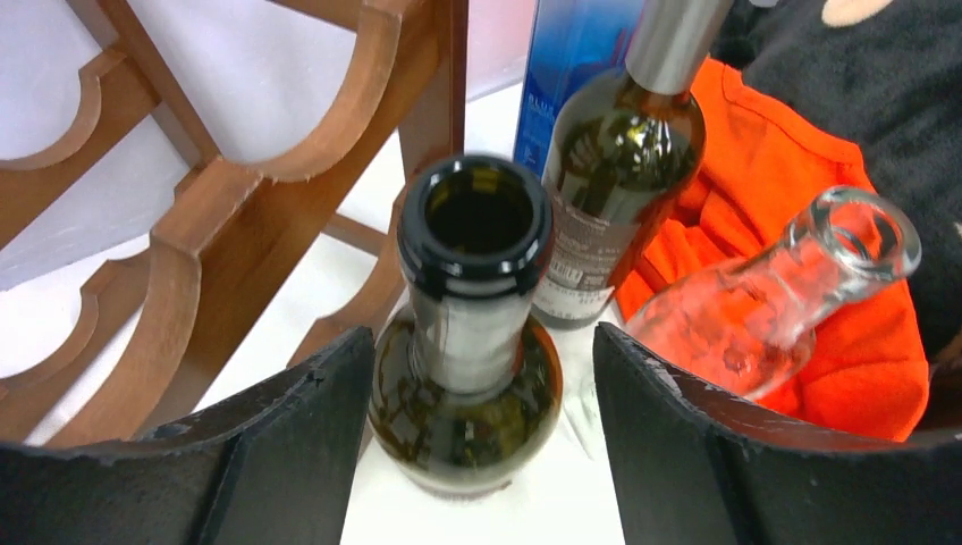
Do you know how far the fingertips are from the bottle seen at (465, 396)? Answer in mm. 19 mm
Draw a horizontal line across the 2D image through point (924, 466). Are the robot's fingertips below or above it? above
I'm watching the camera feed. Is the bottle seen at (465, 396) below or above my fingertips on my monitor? below
